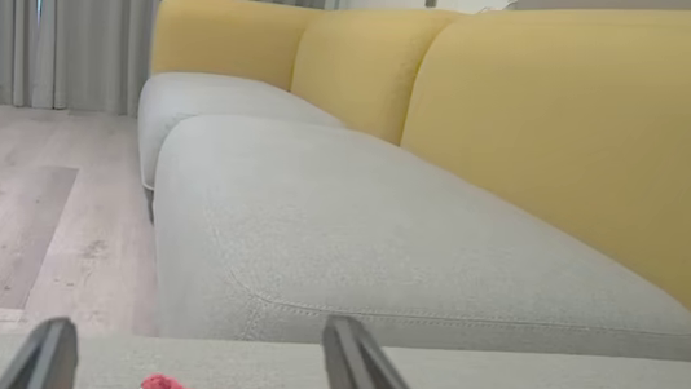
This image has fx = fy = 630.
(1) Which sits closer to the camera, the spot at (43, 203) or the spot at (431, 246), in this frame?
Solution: the spot at (431, 246)
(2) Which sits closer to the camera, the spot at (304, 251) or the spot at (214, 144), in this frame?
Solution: the spot at (304, 251)
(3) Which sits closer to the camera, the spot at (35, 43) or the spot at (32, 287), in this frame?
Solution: the spot at (32, 287)
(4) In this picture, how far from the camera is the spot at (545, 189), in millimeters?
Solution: 1154 mm
